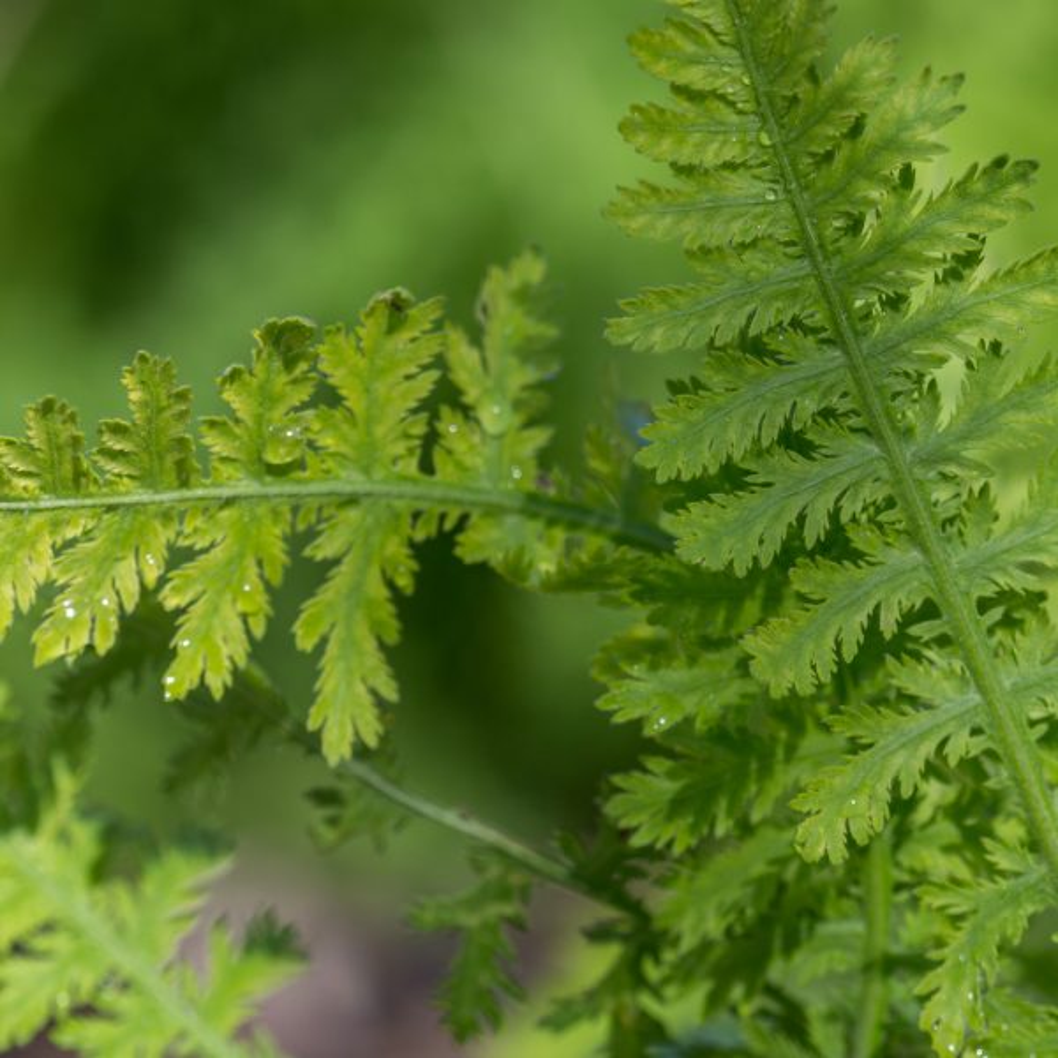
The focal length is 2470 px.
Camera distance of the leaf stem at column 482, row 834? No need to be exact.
about 12 inches

